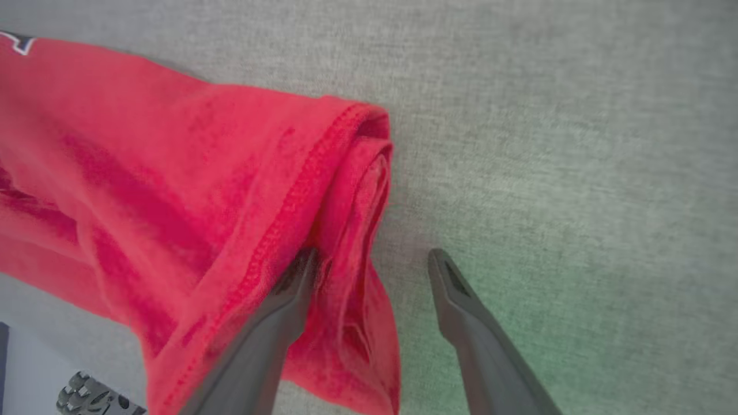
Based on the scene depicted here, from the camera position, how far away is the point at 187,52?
0.129 m

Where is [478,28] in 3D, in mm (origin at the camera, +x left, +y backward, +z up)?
(-39, -101, 63)

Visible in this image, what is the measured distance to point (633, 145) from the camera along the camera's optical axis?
9.1 centimetres

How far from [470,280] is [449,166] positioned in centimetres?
4.1

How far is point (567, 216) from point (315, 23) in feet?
0.388

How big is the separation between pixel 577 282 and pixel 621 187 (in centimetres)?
3.4

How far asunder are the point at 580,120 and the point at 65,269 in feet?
0.772

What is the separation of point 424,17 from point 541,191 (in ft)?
0.249

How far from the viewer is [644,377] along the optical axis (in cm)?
8.8

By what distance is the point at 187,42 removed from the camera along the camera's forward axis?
12.9 centimetres

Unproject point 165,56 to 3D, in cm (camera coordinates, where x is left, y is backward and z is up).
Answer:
(9.6, -13.2, 7.0)

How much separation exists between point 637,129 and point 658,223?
1.23 inches

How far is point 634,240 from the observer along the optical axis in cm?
9.1

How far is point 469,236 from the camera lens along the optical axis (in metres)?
0.102

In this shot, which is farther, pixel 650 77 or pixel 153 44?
pixel 153 44

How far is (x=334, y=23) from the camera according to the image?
11.3 cm

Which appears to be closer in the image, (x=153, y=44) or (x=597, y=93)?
(x=597, y=93)

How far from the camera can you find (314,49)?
11.4 cm

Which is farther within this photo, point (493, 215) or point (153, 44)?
point (153, 44)

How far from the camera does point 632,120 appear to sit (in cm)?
9.1

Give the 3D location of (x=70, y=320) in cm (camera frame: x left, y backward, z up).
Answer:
(18.9, -17.2, -7.3)
